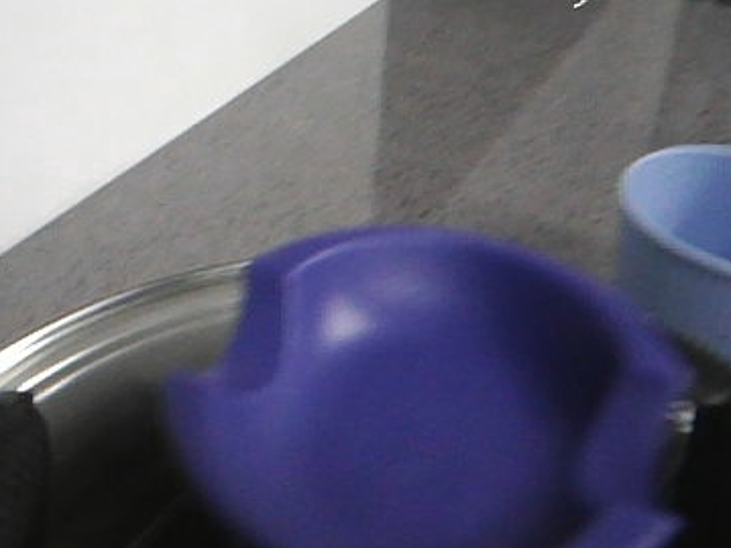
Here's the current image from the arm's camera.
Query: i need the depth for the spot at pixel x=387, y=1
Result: 70.3 cm
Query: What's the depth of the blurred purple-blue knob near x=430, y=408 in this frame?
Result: 12.0 cm
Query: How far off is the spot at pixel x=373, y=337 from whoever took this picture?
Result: 12.7 cm
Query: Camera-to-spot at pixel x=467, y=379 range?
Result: 12.3 cm
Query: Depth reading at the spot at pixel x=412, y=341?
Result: 12.7 cm
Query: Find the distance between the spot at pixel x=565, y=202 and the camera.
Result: 51.8 cm
